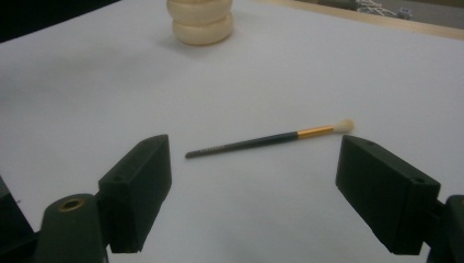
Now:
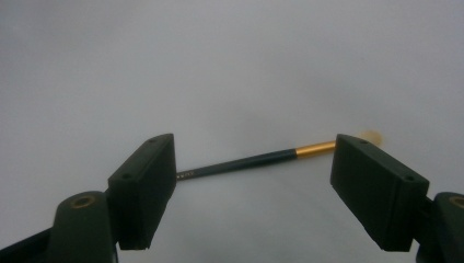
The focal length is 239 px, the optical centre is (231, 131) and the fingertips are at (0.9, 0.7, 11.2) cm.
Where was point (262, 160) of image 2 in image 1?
[267, 140]
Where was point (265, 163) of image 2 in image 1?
[269, 143]
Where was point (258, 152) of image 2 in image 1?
[261, 135]
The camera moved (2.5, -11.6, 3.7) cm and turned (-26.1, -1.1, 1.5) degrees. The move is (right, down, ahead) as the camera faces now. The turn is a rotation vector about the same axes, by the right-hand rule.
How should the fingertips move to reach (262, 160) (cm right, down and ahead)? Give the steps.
In image 1: (267, 140)
Lens distortion: small
Without the rotation = (267, 140) rotated by (26.1, 1.1, -1.5) degrees = (274, 24)
Disparity in y = 24 − 160 = -136 px
Pixels from centre = 24 − 131 = -107 px
Depth = (focal length × move down − pixels from centre × move ahead) ÷ disparity = (239 × (-11.6) − (-107) × 3.7) ÷ (-136) = (-2772.4 − (-395.9)) ÷ (-136) = -2376.5 ÷ (-136) = 17.5 cm
Right of the camera = (x − centre x) × depth ÷ focal length = (262 − 231) × 17.5 ÷ 239 = 2.3 cm
Down from the camera = (y − centre y) × depth ÷ focal length = (160 − 131) × 17.5 ÷ 239 = 2.1 cm
From the fingertips = (right, down, depth) − fingertips = (2.3, 2.1, 17.5) − (0.9, 0.7, 11.2) = (1.4, 1.4, 6.3) cm
Between the fingers? no
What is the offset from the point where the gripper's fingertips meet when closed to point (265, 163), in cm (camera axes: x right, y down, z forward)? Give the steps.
In image 1: (269, 143)
Lens distortion: small
Without the rotation = (269, 143) rotated by (26.1, 1.1, -1.5) degrees = (276, 27)
Disparity in y = 27 − 163 = -136 px
Pixels from centre = 27 − 131 = -104 px
Depth = (focal length × move down − pixels from centre × move ahead) ÷ disparity = (239 × (-11.6) − (-104) × 3.7) ÷ (-136) = (-2772.4 − (-384.8)) ÷ (-136) = -2387.6 ÷ (-136) = 17.6 cm
Right of the camera = (x − centre x) × depth ÷ focal length = (265 − 231) × 17.6 ÷ 239 = 2.5 cm
Down from the camera = (y − centre y) × depth ÷ focal length = (163 − 131) × 17.6 ÷ 239 = 2.4 cm
From the fingertips = (right, down, depth) − fingertips = (2.5, 2.4, 17.6) − (0.9, 0.7, 11.2) = (1.6, 1.7, 6.4) cm
Between the fingers? no
